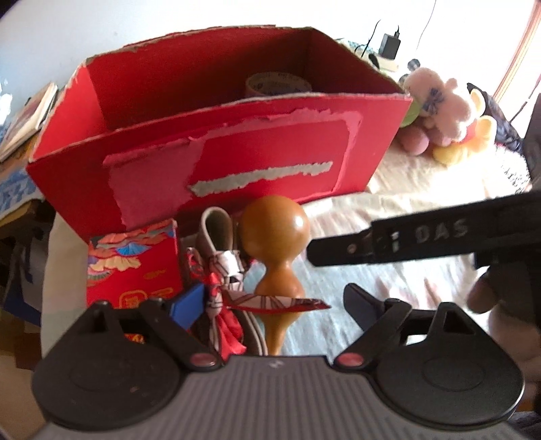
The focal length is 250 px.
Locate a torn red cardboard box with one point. (216, 149)
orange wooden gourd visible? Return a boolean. True
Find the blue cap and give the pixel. Not in frame
